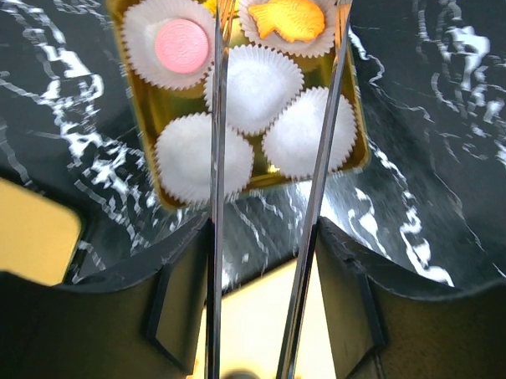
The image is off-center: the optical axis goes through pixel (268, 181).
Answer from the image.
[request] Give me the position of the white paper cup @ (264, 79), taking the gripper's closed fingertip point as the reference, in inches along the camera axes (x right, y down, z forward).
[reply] (-0.1, -4.0, 4.4)
